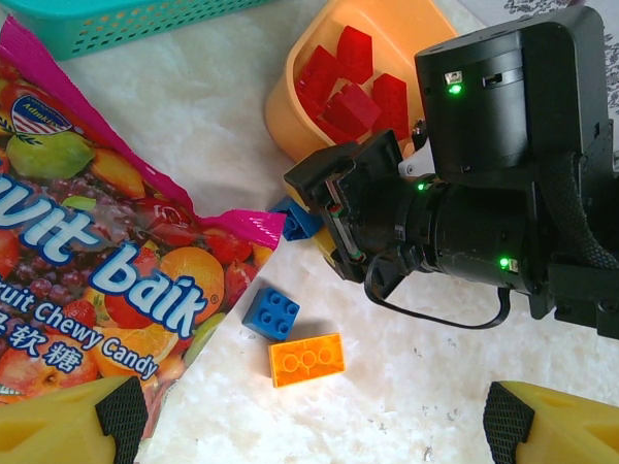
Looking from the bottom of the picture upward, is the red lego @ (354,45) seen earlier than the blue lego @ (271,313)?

no

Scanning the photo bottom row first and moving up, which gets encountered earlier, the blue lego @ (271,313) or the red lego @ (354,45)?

the blue lego

